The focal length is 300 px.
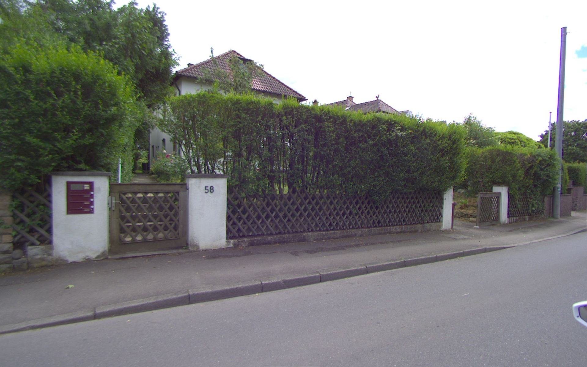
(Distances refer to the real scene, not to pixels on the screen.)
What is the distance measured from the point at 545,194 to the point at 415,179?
12288mm

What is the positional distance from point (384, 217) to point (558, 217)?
12960 mm

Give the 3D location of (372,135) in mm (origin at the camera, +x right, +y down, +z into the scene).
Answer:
(1892, -1179, 7430)

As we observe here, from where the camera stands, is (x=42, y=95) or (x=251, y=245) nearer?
(x=42, y=95)

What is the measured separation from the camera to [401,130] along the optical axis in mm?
7898

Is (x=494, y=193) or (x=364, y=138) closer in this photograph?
(x=364, y=138)

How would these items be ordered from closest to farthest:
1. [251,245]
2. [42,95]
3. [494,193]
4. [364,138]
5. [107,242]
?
[42,95] → [107,242] → [251,245] → [364,138] → [494,193]

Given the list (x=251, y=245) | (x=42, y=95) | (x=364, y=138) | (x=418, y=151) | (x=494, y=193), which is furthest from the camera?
(x=494, y=193)

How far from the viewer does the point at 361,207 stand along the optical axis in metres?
8.24

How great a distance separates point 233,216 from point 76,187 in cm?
259

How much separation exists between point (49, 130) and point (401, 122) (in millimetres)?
7438

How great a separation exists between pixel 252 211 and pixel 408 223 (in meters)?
5.14

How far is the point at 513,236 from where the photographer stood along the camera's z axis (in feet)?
32.9

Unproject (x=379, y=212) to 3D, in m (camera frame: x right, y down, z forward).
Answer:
(2.35, 0.71, 8.42)

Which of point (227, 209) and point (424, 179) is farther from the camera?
point (424, 179)

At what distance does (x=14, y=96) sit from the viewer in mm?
4166

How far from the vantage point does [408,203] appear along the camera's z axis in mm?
8820

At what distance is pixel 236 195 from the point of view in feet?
20.6

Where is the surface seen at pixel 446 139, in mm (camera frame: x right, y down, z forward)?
(4681, -1373, 9343)

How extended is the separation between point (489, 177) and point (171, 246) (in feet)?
39.3

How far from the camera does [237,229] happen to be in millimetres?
6244

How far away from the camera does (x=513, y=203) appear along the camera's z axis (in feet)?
41.7

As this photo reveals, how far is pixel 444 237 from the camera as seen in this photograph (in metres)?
9.10
